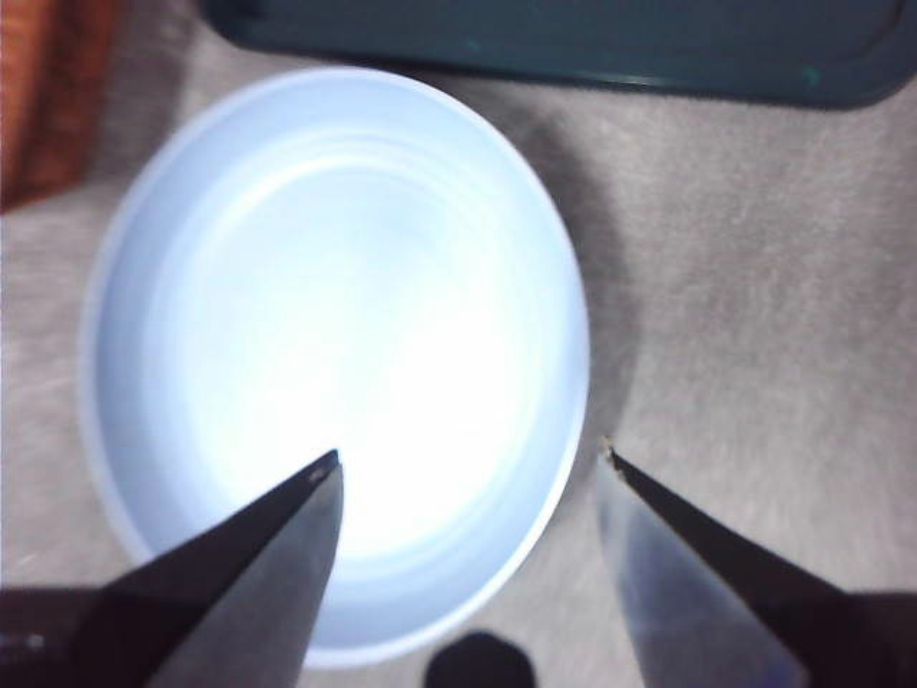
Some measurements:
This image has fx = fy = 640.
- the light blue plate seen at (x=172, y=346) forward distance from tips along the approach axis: 15 cm.
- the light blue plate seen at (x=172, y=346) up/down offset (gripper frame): 3 cm down.
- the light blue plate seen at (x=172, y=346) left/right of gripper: Left.
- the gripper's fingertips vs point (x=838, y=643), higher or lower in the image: Higher.
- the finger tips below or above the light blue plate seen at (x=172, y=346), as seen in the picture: Below.
